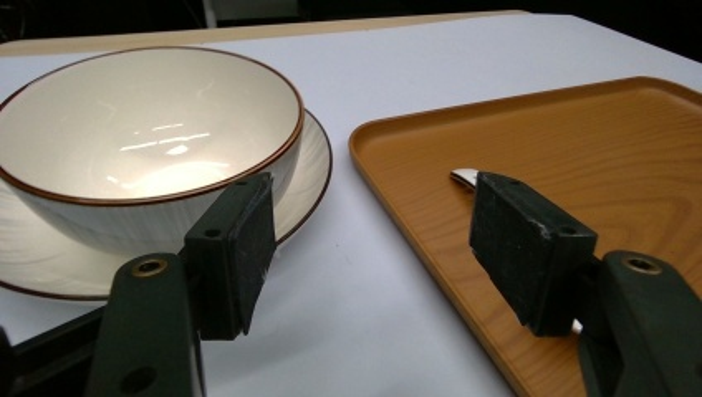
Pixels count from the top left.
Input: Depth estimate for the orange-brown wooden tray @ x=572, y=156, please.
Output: The camera is 27.2 cm from the orange-brown wooden tray @ x=572, y=156.
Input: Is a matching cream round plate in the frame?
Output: yes
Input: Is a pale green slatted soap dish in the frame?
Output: no
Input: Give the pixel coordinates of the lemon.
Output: The camera can't see the lemon from here.
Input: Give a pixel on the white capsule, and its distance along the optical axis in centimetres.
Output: I can't answer that: there isn't a white capsule in the photo.
